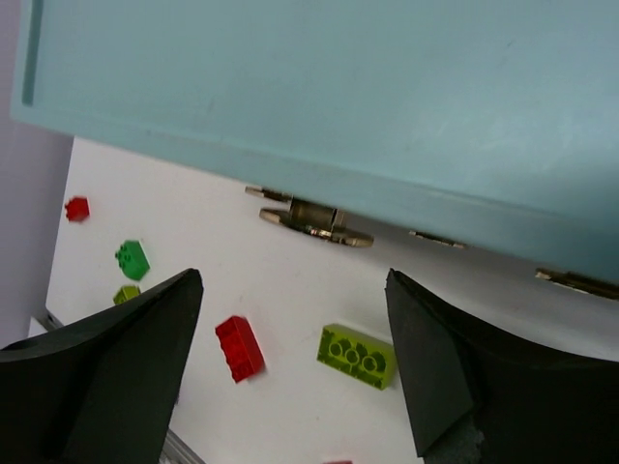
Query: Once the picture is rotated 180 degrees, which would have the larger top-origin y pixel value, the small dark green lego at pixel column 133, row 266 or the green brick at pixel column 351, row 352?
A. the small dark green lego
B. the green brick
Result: A
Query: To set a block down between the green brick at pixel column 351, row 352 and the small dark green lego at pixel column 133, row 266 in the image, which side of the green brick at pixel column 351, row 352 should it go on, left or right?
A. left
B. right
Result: A
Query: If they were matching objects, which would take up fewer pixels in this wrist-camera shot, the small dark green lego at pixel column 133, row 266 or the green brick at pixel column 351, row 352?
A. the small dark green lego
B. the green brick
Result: A
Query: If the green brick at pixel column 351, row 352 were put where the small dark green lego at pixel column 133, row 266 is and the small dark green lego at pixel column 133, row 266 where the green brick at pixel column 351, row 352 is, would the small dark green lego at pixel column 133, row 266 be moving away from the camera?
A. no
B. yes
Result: A
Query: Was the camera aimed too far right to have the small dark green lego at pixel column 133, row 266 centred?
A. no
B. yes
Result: B
